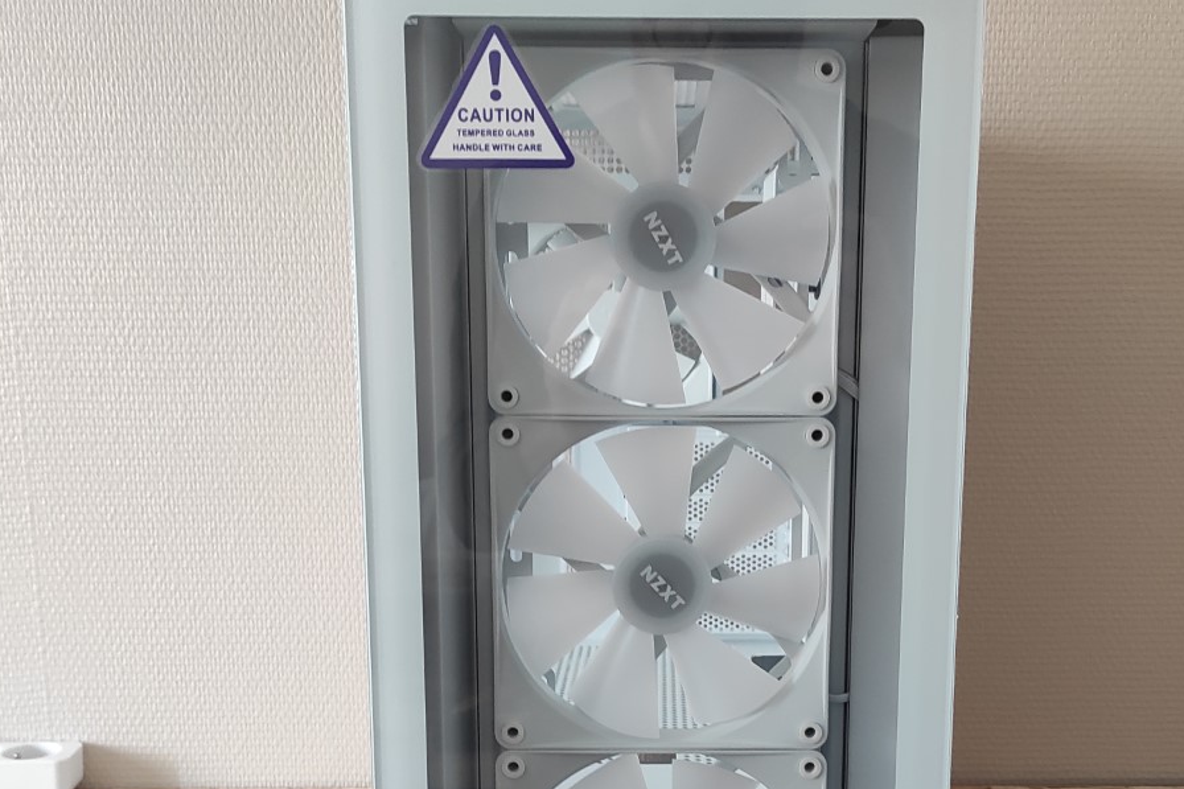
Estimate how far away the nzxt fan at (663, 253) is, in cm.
55.1
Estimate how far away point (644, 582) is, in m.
0.564
